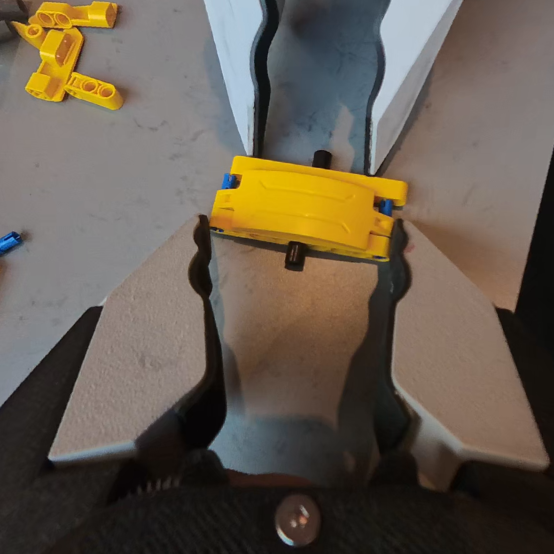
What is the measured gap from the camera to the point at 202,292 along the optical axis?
4.35 inches

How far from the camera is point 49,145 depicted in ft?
0.545

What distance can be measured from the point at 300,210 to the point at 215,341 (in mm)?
68

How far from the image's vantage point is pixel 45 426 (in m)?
0.069

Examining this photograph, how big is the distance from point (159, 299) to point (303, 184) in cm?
7.1

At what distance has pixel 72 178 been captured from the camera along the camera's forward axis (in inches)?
6.40

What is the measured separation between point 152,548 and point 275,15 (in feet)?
0.486

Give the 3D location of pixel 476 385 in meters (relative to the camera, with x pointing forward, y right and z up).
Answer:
(0.071, 0.038, -0.020)

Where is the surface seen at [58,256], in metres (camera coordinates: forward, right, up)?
(0.157, -0.086, 0.009)

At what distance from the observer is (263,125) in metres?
0.151

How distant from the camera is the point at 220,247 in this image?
15.3 centimetres

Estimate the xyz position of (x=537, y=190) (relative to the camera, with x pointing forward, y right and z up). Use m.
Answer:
(0.147, 0.108, 0.037)

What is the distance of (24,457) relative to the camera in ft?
0.214

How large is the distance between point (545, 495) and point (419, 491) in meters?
0.020

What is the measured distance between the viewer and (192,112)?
0.541ft

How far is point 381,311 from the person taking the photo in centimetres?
14.4
